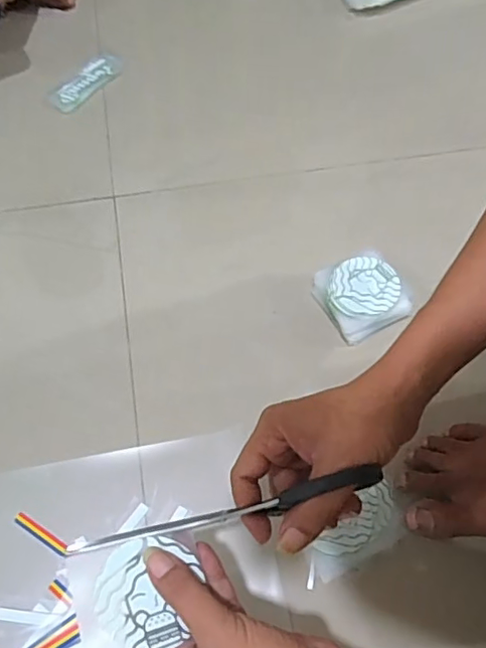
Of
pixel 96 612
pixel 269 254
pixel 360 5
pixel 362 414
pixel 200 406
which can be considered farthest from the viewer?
pixel 360 5

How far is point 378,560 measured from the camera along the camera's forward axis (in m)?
0.487

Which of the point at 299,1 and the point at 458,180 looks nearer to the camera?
the point at 458,180

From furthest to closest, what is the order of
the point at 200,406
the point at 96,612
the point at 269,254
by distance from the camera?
the point at 269,254 > the point at 200,406 > the point at 96,612

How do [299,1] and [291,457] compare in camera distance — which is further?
[299,1]

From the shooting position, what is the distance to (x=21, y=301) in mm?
616

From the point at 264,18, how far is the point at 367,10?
0.454ft

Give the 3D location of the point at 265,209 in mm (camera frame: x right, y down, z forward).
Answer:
(24, -126, 668)

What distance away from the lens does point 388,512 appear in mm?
507

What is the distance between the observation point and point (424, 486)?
1.682ft

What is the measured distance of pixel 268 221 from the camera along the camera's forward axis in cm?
66.4

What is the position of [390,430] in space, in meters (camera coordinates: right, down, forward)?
(0.094, 0.069, 0.364)

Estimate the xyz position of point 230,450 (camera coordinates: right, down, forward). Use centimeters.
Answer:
(-1.2, 12.4, 54.0)

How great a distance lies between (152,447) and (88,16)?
627mm

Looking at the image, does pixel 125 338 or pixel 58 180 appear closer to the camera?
pixel 125 338

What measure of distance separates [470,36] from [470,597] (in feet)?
2.485

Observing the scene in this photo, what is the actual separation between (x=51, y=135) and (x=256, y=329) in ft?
1.199

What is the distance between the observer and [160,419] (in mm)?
550

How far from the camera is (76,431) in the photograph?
53.7cm

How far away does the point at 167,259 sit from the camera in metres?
0.639

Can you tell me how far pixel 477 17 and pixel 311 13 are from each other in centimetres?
23.7

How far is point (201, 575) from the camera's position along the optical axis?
34.1 centimetres

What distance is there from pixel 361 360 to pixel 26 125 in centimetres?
50.5
